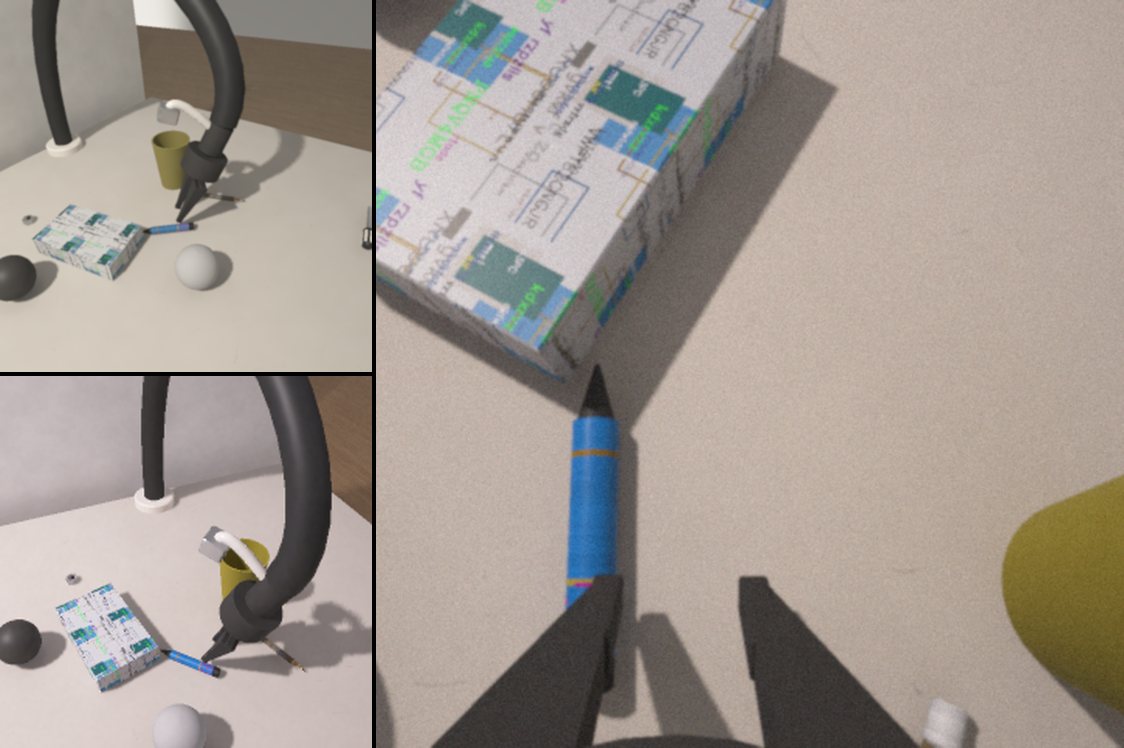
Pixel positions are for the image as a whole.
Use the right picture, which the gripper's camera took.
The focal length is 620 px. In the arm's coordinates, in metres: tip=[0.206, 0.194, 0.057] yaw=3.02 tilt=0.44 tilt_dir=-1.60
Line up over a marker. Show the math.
Marker: pixel (593, 495)
Where the gripper would land: (683, 590)
Error right in the image ≈ -0.026 m
Error up in the image ≈ 0.027 m
Image right, in the arm's axes = (cos(yaw), sin(yaw)) = (cos(3.02), sin(3.02)) = (-0.993, 0.121)
Image up, in the arm's axes = (-sin(yaw), cos(yaw)) = (-0.121, -0.993)
Move = error right × image right + error up × image up = -0.026 × (-0.993, 0.121) + 0.027 × (-0.121, -0.993) = (0.023, -0.030) m
Target = tip + move = (0.206, 0.194) + (0.023, -0.030) = (0.229, 0.164) m
Distance to move = √(0.023² + (-0.030)²) = 0.038 m
Lined up before the move (within 0.02 m)? 0.038 ≥ 0.02, so no
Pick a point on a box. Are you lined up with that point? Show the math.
Box: pixel (538, 159)
Where the gripper would land: (683, 590)
Error right in the image ≈ -0.045 m
Error up in the image ≈ 0.129 m
Image right, in the arm's axes = (cos(yaw), sin(yaw)) = (cos(3.02), sin(3.02)) = (-0.993, 0.121)
Image up, in the arm's axes = (-sin(yaw), cos(yaw)) = (-0.121, -0.993)
Move = error right × image right + error up × image up = -0.045 × (-0.993, 0.121) + 0.129 × (-0.121, -0.993) = (0.029, -0.134) m
Target = tip + move = (0.206, 0.194) + (0.029, -0.134) = (0.235, 0.060) m
Distance to move = √(0.029² + (-0.134)²) = 0.137 m
Lined up (within 0.02 m)? 0.137 ≥ 0.02, so no
